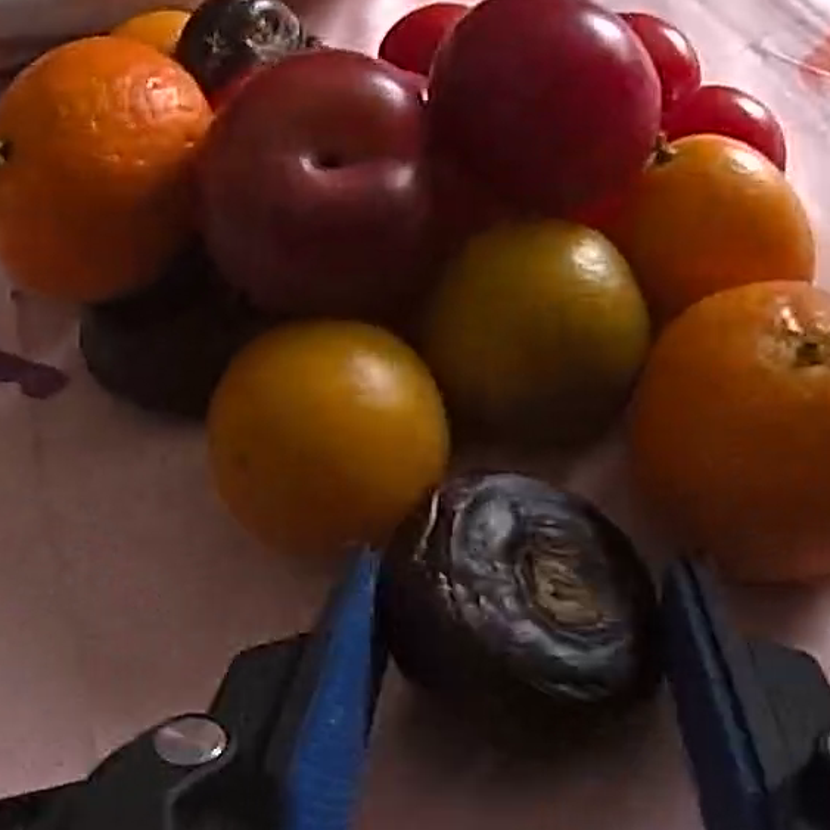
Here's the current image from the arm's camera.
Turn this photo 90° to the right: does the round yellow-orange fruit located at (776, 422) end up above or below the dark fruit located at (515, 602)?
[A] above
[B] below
B

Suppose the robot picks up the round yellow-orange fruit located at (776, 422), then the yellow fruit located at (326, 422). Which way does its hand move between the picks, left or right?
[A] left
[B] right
A

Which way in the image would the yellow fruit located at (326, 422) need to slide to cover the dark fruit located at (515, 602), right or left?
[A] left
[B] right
B

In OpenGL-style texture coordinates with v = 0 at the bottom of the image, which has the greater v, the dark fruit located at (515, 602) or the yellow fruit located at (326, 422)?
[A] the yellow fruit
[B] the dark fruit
A

